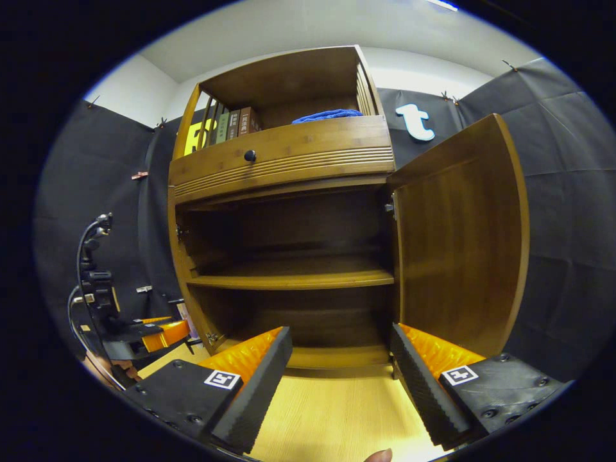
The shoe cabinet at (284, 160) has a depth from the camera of 39 centimetres.
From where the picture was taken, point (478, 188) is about 12 centimetres away.
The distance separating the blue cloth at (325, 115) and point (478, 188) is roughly 47 centimetres.
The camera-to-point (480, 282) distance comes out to 12 centimetres.
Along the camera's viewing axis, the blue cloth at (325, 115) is 47 centimetres out.
